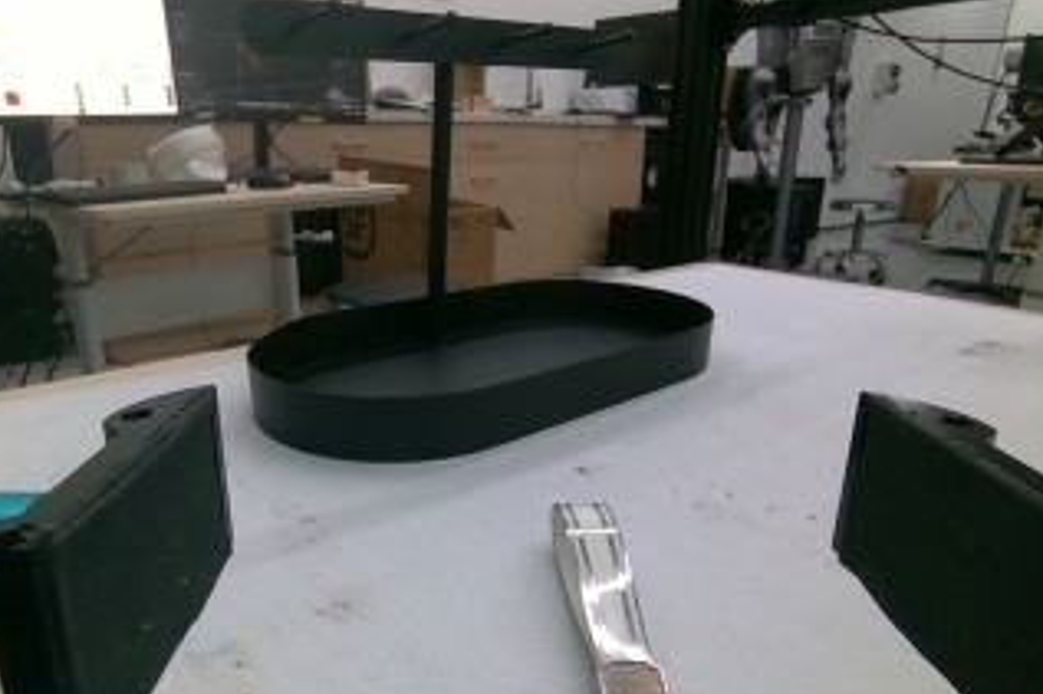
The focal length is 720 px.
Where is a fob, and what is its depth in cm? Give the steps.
Position in the image: (610, 619)
Edge pixels: (586, 651), (646, 634)
Span in pixels = √((646 − 586)² + (651 − 634)²) = 62 px
Physical span ≈ 1.6 cm
Distance from the camera = focal length × physical span ÷ span in pixels = 720 × 1.6 ÷ 62 = 18.6 cm
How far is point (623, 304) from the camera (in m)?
0.515
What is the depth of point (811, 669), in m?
0.190
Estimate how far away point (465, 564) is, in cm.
23.6
